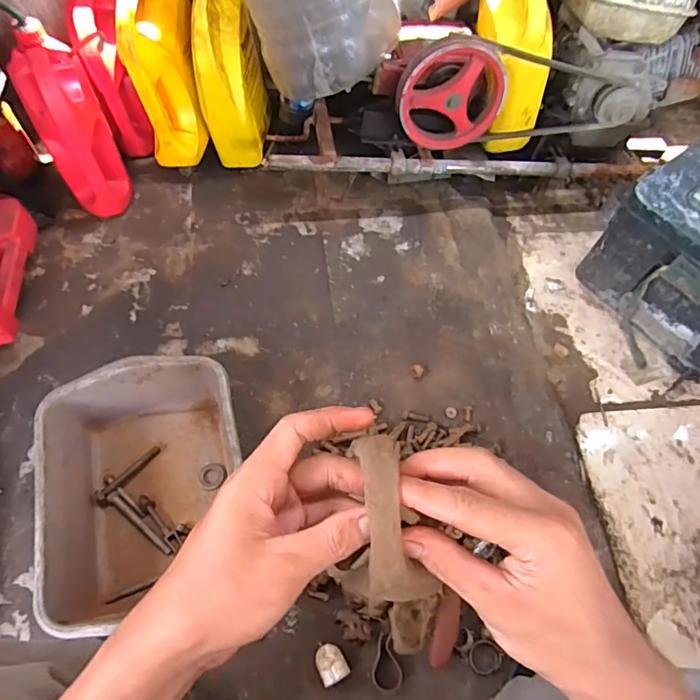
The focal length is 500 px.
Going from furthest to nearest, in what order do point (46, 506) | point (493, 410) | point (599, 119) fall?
point (599, 119) > point (493, 410) > point (46, 506)

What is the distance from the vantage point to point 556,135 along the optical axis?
1008 mm

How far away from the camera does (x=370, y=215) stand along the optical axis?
104.8cm

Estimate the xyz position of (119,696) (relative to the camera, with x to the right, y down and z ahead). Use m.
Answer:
(-0.098, 0.148, 0.213)

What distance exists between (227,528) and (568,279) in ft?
3.11

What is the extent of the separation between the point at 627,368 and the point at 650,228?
25.4 cm

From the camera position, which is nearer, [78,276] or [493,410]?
[493,410]

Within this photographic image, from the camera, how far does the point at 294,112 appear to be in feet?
3.29

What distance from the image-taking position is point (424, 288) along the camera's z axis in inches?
37.62

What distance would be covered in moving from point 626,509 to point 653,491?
0.188ft

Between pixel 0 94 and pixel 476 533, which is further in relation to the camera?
pixel 0 94

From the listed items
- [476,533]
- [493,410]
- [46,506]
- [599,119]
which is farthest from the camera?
[599,119]

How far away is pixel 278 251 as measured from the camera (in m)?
0.99

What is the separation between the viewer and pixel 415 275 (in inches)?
38.23

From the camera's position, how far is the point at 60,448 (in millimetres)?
696

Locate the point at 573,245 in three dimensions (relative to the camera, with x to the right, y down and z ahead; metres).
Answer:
(0.469, -0.219, 1.052)

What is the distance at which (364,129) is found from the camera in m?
0.96

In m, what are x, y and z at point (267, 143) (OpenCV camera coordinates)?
(-0.178, -0.446, 1.081)

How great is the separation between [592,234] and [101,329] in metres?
1.00

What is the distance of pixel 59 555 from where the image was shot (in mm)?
630

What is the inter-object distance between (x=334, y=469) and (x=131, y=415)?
0.62 meters

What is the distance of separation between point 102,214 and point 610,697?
3.500ft

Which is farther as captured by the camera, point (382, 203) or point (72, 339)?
point (382, 203)
